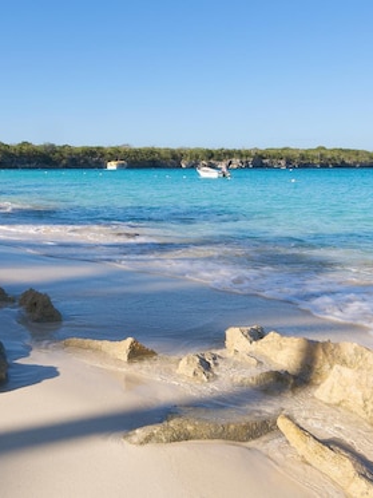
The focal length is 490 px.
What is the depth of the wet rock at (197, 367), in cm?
393.6
